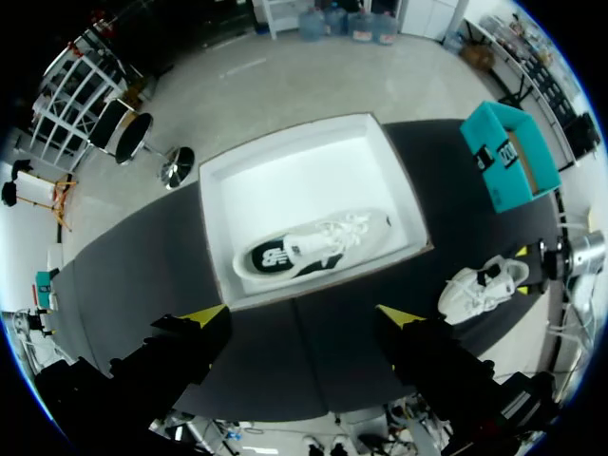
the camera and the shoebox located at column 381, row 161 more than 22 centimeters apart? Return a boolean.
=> true
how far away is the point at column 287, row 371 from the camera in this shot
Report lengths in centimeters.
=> About 38.1 centimeters from the camera.
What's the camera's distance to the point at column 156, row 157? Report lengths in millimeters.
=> About 1387 millimeters.
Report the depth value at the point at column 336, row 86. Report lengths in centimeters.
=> The point at column 336, row 86 sits about 133.2 centimeters away.
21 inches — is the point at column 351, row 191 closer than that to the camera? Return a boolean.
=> true
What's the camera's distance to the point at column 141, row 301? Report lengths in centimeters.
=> The point at column 141, row 301 sits about 43.6 centimeters away.
